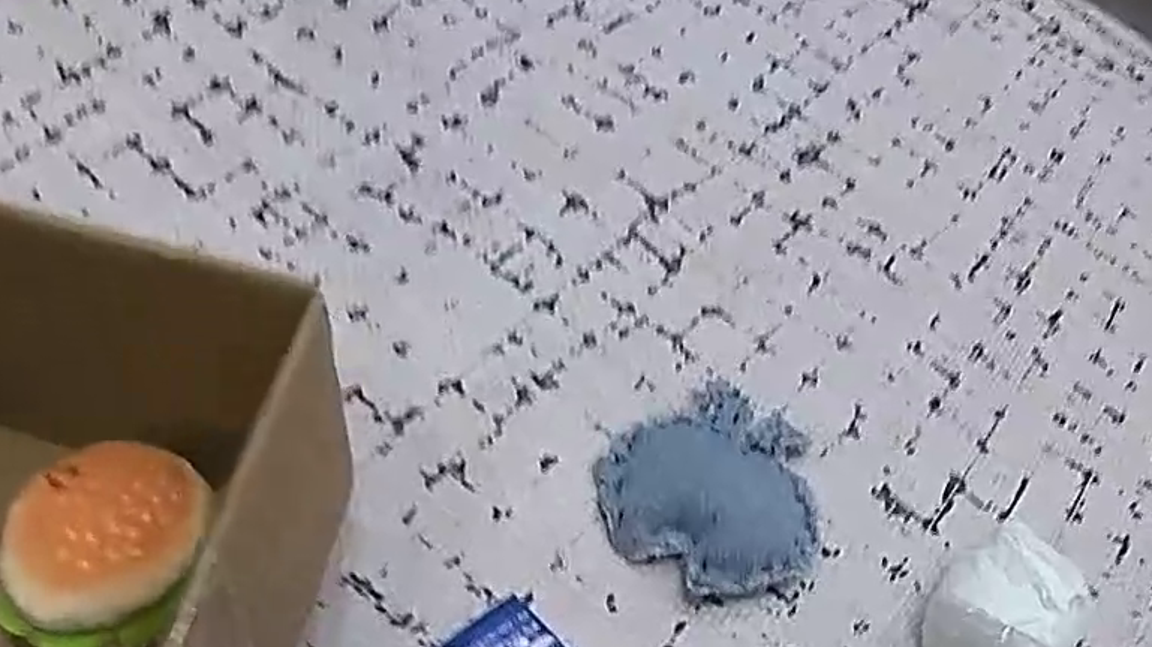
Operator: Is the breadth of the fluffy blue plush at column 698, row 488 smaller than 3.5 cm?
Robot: No
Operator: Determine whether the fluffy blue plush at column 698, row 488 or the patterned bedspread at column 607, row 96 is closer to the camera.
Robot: The fluffy blue plush
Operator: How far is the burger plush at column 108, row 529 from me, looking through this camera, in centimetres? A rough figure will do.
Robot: 25 cm
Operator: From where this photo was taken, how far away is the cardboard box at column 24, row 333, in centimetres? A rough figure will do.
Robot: 26 cm
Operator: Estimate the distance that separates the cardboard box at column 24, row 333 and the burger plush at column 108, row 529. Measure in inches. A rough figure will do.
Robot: 2 in
